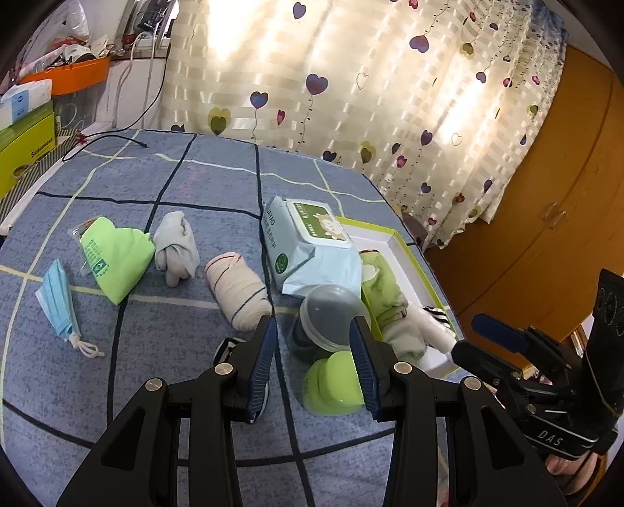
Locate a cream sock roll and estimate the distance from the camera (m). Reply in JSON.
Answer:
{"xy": [240, 291], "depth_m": 0.214}

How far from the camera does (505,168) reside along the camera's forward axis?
70.3cm

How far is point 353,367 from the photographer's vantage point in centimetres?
18.4

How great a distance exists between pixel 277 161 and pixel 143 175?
1.001 ft

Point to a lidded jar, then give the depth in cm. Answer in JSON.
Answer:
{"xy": [332, 316], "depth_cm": 21.6}

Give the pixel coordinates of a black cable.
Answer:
(113, 135)

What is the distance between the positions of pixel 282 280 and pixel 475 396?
230 mm

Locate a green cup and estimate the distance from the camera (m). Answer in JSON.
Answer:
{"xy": [334, 383], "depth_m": 0.168}

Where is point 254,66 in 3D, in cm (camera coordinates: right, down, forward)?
(-13.6, -47.1, 42.7)

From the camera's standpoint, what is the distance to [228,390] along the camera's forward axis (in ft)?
0.230

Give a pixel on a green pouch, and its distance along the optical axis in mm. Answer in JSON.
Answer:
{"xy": [116, 257], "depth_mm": 201}

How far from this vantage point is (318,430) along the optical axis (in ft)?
0.611

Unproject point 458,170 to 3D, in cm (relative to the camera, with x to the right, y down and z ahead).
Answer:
(59.5, -36.7, 78.1)

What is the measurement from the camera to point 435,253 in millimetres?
1113

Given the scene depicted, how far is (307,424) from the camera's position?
187 mm

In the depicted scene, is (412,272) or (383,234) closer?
(412,272)

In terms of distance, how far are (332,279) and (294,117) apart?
563 millimetres

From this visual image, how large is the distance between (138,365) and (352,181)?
0.612m

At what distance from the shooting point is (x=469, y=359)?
12.0 cm

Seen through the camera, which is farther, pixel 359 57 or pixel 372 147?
pixel 372 147

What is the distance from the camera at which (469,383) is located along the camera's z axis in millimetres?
62

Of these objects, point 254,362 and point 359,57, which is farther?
point 359,57

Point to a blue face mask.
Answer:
(58, 300)
